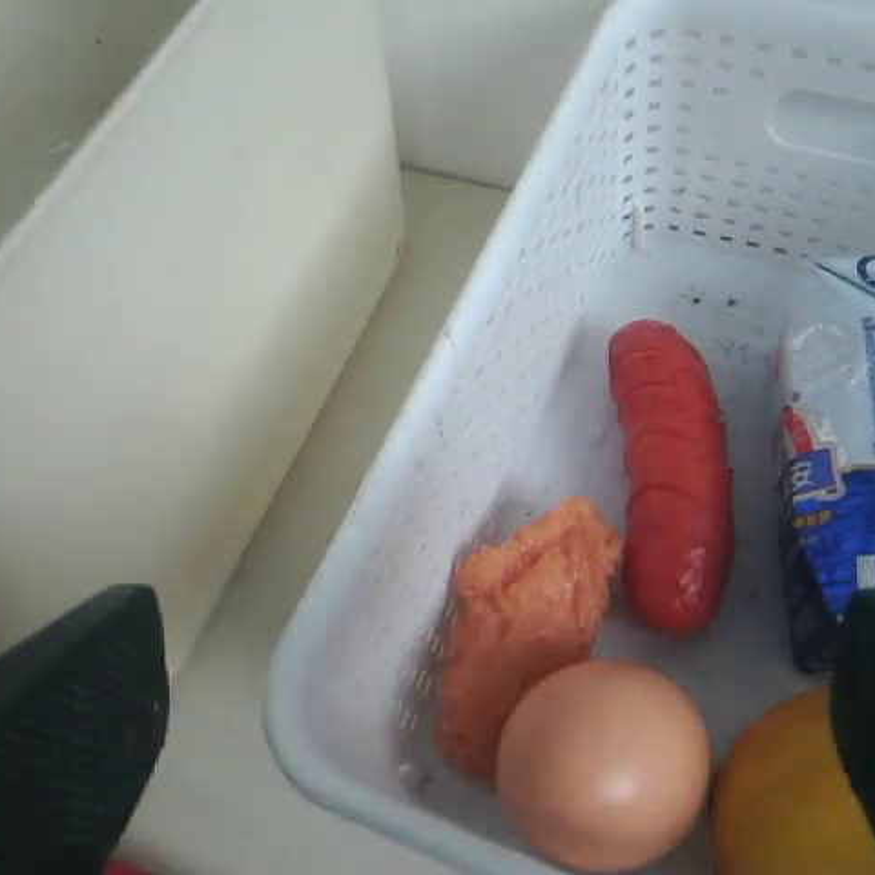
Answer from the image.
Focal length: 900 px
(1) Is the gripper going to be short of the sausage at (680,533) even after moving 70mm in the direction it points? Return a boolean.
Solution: True
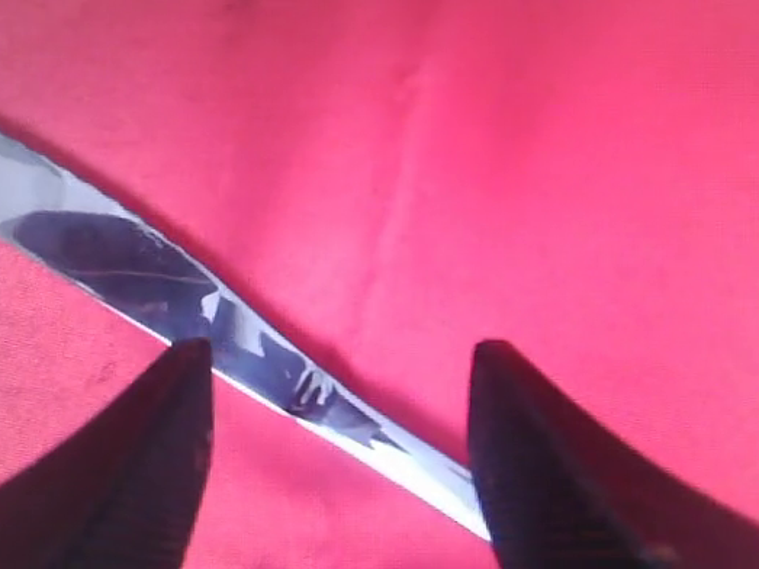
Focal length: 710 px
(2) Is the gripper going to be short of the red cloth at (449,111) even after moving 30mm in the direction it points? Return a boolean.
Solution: True
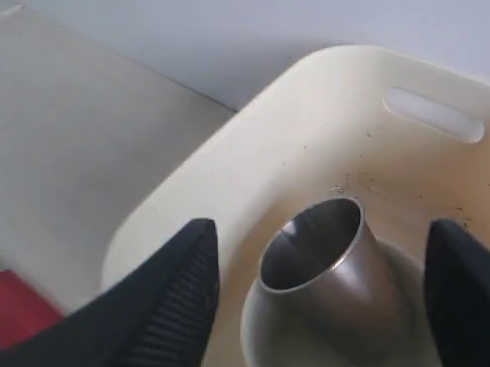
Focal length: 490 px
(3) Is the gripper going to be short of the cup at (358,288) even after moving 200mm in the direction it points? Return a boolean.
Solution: False
